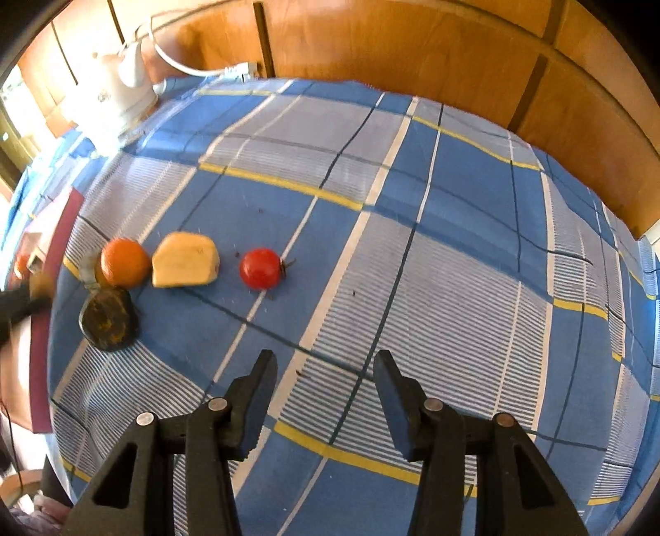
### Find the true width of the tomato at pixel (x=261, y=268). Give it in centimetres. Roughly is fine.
3

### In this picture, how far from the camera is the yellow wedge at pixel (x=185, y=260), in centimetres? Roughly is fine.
15

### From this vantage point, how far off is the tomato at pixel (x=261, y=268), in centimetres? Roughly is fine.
15

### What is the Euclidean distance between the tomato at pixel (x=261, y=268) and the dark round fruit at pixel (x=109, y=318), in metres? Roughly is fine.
0.12

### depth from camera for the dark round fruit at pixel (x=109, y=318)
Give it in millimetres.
127

